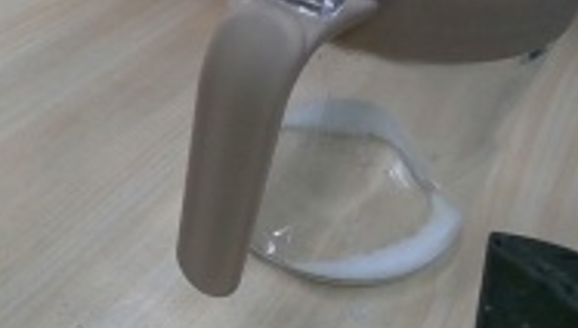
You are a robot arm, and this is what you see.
In this image, which is closer: pixel (162, 137) or pixel (103, 10)?
pixel (162, 137)

dist pixel (261, 4) to pixel (103, 10)?
Somewhere around 17.8 centimetres.

what depth is pixel (4, 29) at
26.3 centimetres from the camera.

Give me the depth of pixel (375, 184).
Pixel (375, 184) sits about 17.7 centimetres away.

What's the 3D distance pixel (375, 184) to pixel (57, 7)?
Around 17.4 centimetres.

Kindly provide the distance between pixel (4, 29) and pixel (162, 137).
9.1 centimetres or so.

how far away is pixel (298, 317) from the camera in this shot
It's about 18.6 centimetres away.

